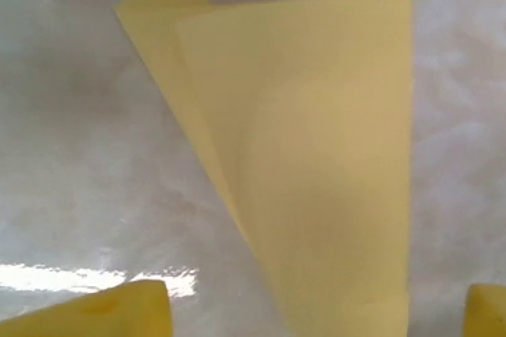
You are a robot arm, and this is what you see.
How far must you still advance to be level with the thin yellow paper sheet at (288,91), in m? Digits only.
0.060
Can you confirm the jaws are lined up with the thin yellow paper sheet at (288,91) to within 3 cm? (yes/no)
Yes
